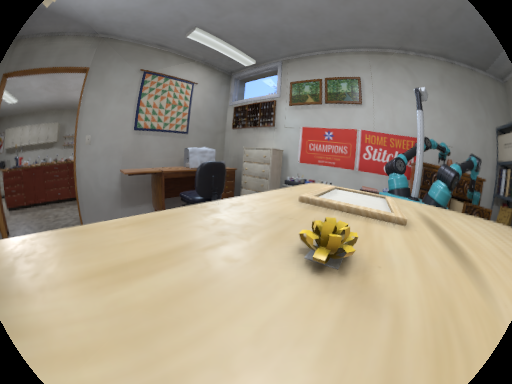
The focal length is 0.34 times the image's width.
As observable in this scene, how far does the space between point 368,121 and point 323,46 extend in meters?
1.22

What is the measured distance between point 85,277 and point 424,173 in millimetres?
1924

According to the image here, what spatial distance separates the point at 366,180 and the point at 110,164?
3.16 meters

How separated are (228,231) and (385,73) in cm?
248.5

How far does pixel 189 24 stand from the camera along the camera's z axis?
4.192 feet

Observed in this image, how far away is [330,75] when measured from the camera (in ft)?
5.86

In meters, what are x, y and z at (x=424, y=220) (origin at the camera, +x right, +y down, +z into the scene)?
(0.400, 0.068, 0.266)

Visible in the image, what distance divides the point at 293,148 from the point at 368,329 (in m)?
2.38

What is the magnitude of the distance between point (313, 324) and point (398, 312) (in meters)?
0.07

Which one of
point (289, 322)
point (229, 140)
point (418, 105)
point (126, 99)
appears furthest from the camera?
point (229, 140)

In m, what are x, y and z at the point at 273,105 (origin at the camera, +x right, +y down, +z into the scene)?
(0.263, -1.301, 2.364)

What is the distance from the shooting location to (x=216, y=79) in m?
2.61

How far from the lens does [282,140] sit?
2.38 meters

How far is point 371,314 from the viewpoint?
7.5cm

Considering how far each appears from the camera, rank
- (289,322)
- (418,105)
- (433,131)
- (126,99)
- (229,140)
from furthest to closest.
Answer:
(229,140) → (126,99) → (433,131) → (418,105) → (289,322)

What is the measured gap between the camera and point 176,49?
180.2 centimetres

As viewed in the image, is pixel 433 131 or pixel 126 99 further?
pixel 126 99

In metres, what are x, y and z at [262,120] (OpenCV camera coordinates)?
(0.101, -1.107, 2.514)

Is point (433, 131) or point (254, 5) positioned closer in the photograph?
point (254, 5)

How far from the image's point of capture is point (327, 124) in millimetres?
1951

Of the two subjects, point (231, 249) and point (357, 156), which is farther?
point (357, 156)

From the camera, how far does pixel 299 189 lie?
0.54 metres

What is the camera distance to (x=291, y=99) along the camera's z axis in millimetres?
2176
